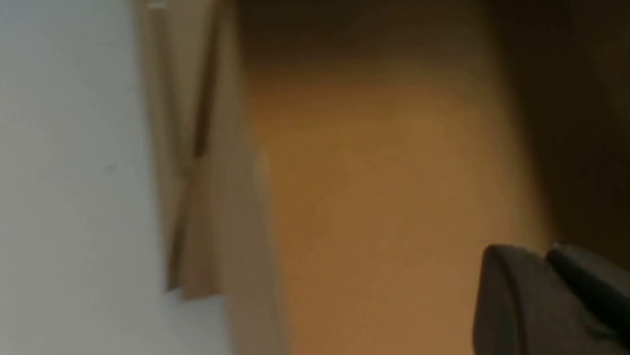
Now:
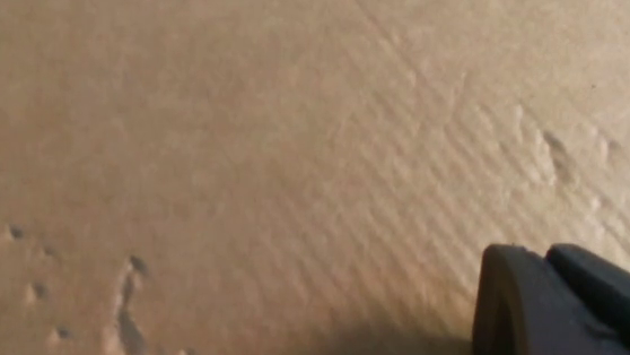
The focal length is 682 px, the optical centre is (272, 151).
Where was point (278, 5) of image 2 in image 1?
out of view
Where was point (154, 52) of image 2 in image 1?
out of view
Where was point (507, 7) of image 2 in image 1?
out of view
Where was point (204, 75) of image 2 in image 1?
out of view
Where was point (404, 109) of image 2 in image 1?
out of view
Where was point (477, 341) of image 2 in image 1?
on the gripper
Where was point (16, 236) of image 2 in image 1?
out of view
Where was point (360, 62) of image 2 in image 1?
out of view
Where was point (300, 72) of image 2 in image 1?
out of view
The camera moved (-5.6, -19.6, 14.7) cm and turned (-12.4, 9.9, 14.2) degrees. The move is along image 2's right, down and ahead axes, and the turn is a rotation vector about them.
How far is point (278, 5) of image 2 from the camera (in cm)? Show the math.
Match in image 1: out of view, so can't triangulate
Depth: about 15.1 cm
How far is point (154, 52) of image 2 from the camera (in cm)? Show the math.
Match in image 1: out of view, so can't triangulate
Depth: about 14.0 cm
